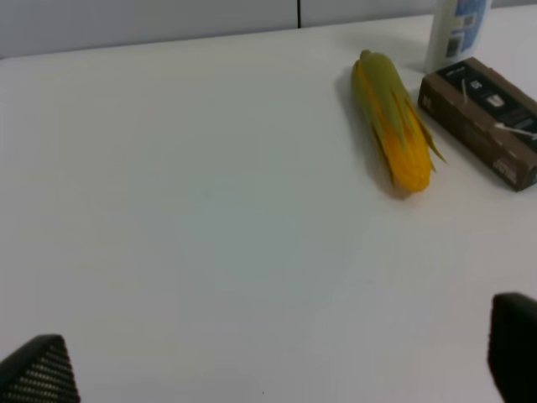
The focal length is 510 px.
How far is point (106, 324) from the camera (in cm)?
42.9
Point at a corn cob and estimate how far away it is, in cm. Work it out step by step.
Position in the image: (393, 126)
Endpoints: (372, 130), (414, 109)
Size in the image = √((414 − 372)² + (130 − 109)²) = 47 px
True size ≈ 4.7 cm
Distance = focal length × true size / size in the image = 510 × 4.7 / 47 = 51.0 cm
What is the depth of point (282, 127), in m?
0.578
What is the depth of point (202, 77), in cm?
64.0
